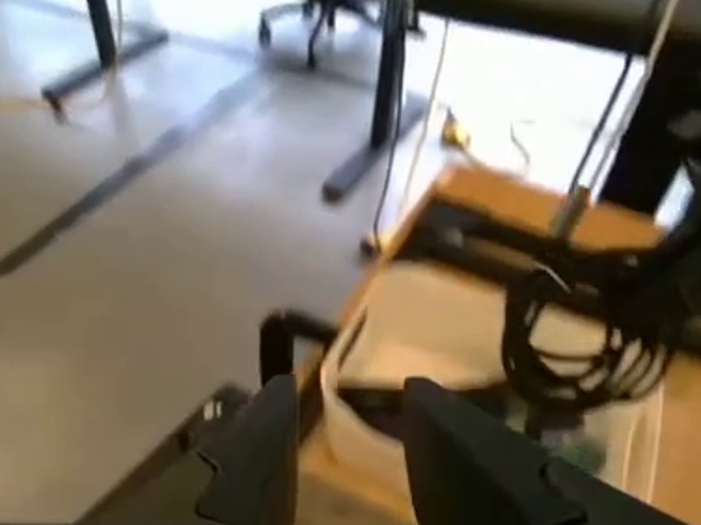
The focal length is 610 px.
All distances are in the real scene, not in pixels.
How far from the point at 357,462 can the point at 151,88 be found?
2.623 metres

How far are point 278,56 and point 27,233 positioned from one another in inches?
61.02

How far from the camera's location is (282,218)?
2045 millimetres

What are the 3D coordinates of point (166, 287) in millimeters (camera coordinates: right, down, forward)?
(-552, 75, 1762)

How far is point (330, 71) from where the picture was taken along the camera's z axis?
2.841m

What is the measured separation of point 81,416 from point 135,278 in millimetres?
505

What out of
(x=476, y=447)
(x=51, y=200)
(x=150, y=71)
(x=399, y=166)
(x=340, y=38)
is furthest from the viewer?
(x=340, y=38)

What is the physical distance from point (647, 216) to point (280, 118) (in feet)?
6.319

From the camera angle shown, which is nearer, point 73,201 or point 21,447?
point 21,447

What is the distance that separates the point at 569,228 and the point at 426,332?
0.226 metres

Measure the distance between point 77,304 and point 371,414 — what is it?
1.518 meters

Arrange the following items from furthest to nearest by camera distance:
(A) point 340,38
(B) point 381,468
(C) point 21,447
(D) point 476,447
(A) point 340,38
(C) point 21,447
(B) point 381,468
(D) point 476,447

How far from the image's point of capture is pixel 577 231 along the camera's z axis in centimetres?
62.7

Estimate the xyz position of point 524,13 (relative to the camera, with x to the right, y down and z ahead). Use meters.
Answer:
(0.201, -0.291, 0.751)

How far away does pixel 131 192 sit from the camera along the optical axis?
6.914 ft

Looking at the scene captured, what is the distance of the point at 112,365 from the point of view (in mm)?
1526

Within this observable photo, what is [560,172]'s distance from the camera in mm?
2255

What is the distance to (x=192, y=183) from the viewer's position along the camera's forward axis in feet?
7.110

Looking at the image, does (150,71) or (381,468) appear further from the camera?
(150,71)

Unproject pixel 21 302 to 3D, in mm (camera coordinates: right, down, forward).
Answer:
(-963, 116, 1666)

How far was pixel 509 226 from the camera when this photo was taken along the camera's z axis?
0.599 m

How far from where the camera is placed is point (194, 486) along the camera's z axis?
6.3cm

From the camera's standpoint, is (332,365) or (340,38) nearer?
(332,365)
